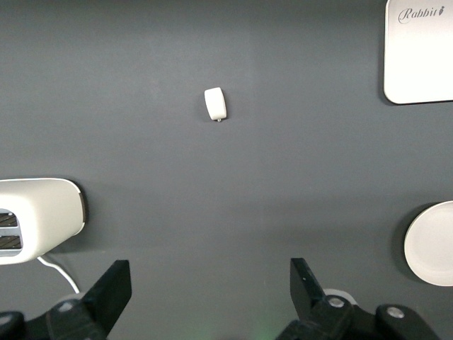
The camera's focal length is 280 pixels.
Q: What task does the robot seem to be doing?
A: Unclear; the gripper isn't holding anything visible.
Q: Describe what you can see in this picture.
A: A plain grey surface is seen from above with several white items spread over it. There is a white toaster with a cord at the left, a small white object with a narrow tip near the upper middle, a white item with a logo in the top right corner, and a round white item at the right edge. Two dark gripper fingers reach in from the bottom.
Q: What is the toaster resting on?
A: A grey surface.
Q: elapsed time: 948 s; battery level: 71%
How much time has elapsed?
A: The elapsed time is 948 s.
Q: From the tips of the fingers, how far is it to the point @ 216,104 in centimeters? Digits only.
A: 43.8
